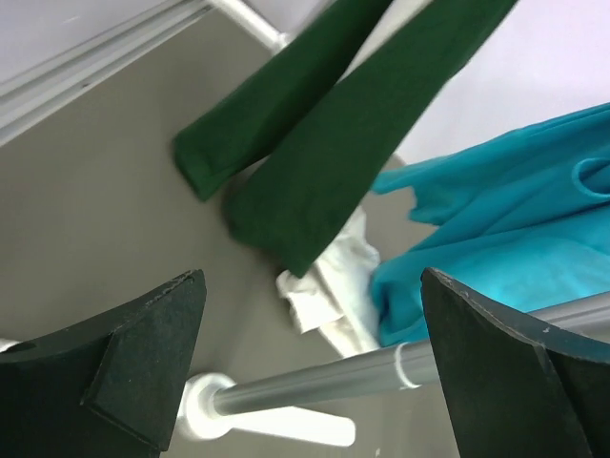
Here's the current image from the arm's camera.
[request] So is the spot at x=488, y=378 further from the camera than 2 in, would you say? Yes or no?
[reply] Yes
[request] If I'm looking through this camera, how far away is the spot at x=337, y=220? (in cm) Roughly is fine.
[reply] The camera is 38 cm from the spot at x=337, y=220.
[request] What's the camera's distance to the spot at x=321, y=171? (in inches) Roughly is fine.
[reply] About 14 in.
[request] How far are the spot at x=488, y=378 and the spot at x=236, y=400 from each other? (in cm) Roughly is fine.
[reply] Best guess: 26 cm.
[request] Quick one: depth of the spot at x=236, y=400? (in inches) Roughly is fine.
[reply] I'd estimate 12 in.
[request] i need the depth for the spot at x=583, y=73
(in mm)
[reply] Depth: 630 mm.
